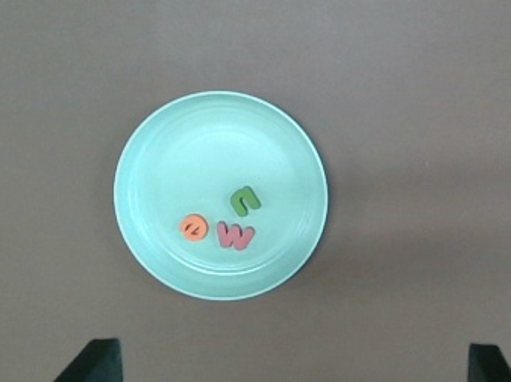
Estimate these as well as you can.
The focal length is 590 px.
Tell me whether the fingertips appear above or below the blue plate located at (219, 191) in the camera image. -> below
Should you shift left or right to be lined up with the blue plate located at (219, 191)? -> left
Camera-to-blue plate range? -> about 564 millimeters
